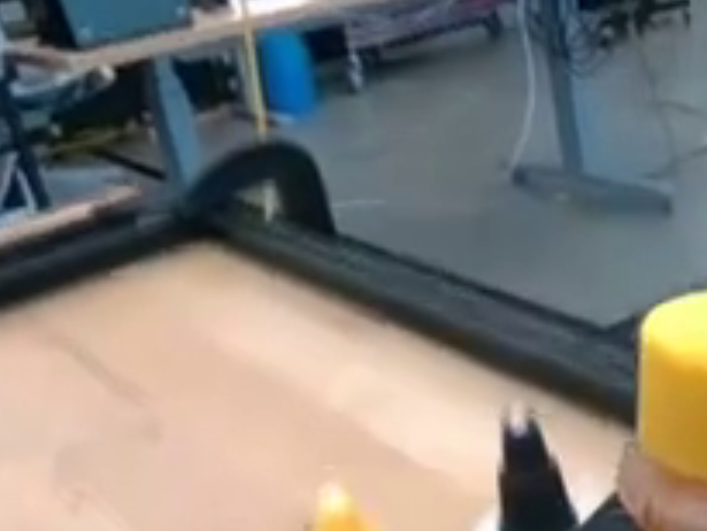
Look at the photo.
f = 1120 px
(1) Tell me which of point <491, 15> and point <401, 163> sits nearer to the lens.
Solution: point <401, 163>
(2) Tell me which of point <143, 515> and point <356, 132> sits nearer to the lens.
Solution: point <143, 515>
(3) Tell me which of point <63, 418> and point <191, 12> sits nearer to the lens.
Solution: point <63, 418>
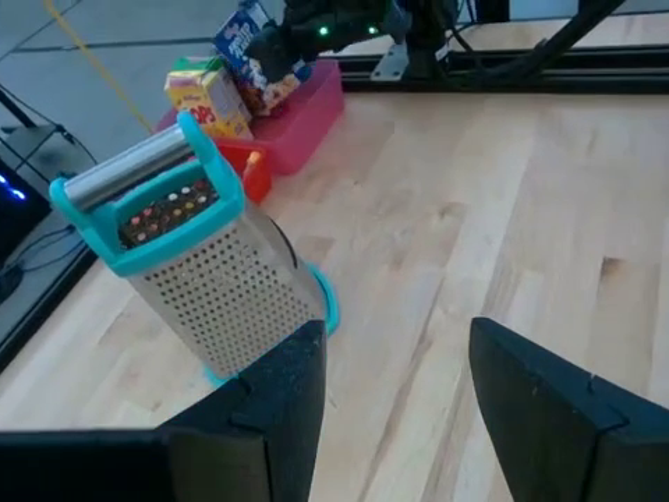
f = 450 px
(4) Tell me which of point <340, 254> and point <27, 102> sits nearer to the lens.
Solution: point <340, 254>
(5) Tell me which of point <287, 95> and point <403, 307> sits nearer to the lens.
Solution: point <403, 307>
(6) Tell me which of point <43, 73> and point <21, 173> sits nearer to the lens.
Solution: point <21, 173>
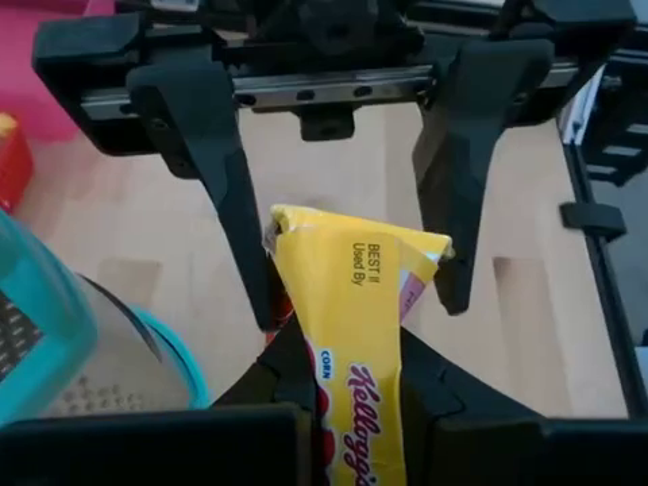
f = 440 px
(7) Tell me which of point <130, 270> and point <465, 29> sits nearer to the lens.
Solution: point <130, 270>
(8) Tell me which of point <512, 288> and point <610, 115> sits nearer to the lens.
Solution: point <512, 288>
